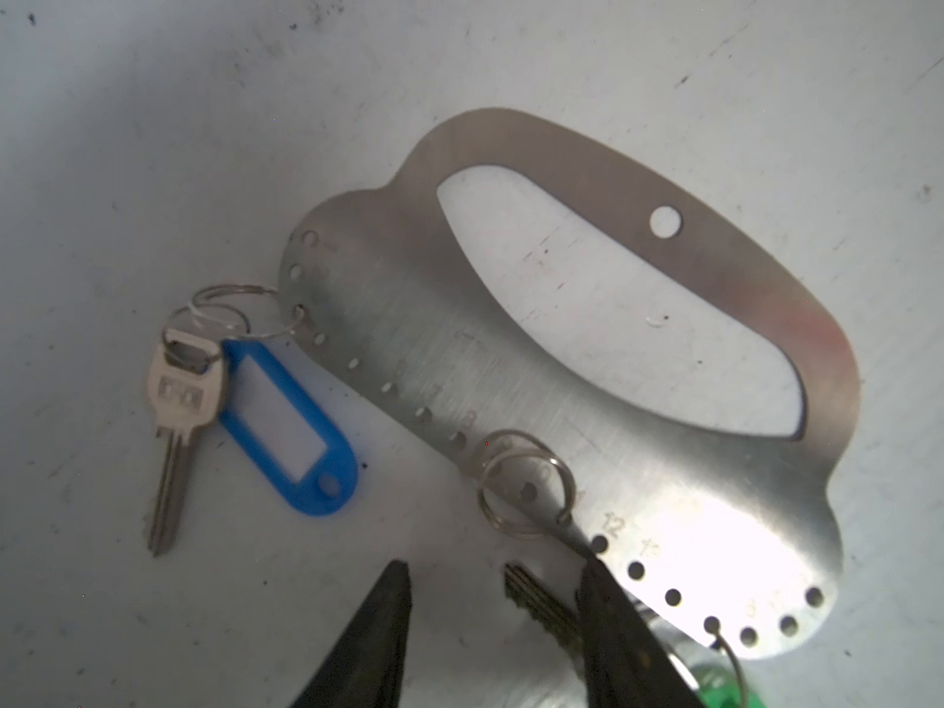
gripper advance needed to reach the blue-tagged key: 2 cm
sideways offset of the blue-tagged key from fingertips: 6 cm left
Own-frame vertical end effector shift toward the blue-tagged key: up
